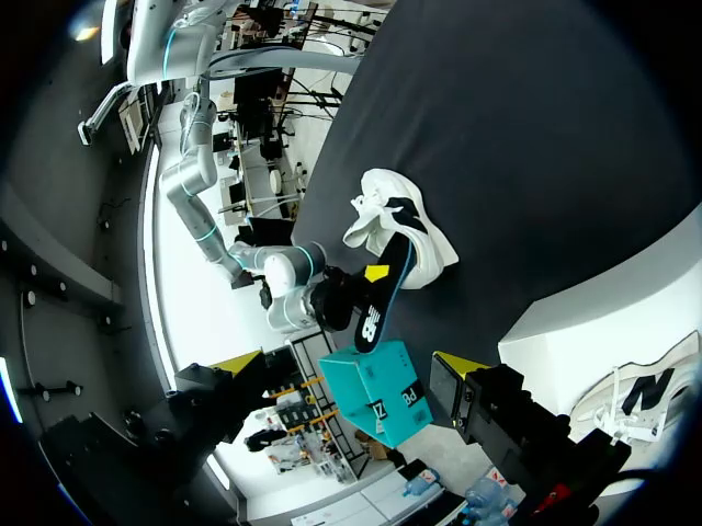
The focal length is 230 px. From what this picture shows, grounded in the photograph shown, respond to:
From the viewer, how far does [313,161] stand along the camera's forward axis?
2.587 meters

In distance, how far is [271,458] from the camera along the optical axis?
246.2cm

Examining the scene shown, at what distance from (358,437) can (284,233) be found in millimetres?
3247

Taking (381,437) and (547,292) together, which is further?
(381,437)

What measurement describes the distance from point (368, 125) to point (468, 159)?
0.981ft

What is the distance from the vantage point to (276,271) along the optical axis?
1.813 feet

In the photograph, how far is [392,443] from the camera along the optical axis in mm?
487

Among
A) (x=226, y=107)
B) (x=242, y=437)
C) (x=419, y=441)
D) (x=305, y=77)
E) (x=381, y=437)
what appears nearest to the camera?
(x=381, y=437)

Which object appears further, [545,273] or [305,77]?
[305,77]

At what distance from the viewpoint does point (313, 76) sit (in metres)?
2.080

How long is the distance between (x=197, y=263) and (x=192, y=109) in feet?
10.138

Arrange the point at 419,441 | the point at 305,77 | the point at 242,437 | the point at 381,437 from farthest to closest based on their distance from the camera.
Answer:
the point at 242,437 > the point at 305,77 > the point at 419,441 > the point at 381,437

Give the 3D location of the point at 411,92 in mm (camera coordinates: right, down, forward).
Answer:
(127, -357, 357)

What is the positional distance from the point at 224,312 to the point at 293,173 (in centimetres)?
232.0

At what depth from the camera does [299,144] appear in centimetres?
282.5

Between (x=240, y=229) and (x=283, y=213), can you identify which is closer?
(x=240, y=229)

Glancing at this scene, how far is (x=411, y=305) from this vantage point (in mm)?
547

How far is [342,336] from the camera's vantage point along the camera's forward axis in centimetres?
100.7

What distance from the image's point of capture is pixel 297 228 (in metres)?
1.184

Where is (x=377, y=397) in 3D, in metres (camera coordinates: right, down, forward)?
(0.074, 0.328, 0.524)

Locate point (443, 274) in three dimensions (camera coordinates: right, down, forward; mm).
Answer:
(189, 11, 437)

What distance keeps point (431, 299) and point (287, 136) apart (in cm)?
366.3

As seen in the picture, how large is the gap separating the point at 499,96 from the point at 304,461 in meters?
4.111
